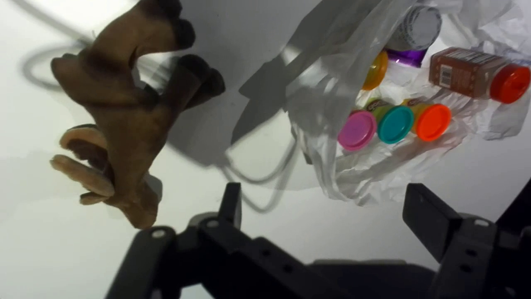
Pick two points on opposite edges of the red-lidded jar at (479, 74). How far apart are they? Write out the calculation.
Actual size ~ 5.8 cm
Opposite edges: (474, 99), (484, 52)
Size in pixels = sqrt((484 - 474)**2 + (99 - 52)**2) = 48 px
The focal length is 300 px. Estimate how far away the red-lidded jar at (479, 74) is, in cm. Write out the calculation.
Depth = focal length * actual size / size in pixels = 300 * 5.8 / 48 = 36.2 cm
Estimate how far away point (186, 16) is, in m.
0.29
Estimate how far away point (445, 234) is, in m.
0.12
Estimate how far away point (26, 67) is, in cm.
27.1
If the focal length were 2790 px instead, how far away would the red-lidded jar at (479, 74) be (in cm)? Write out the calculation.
Depth = focal length * actual size / size in pixels = 2790 * 5.8 / 48 = 337.1 cm
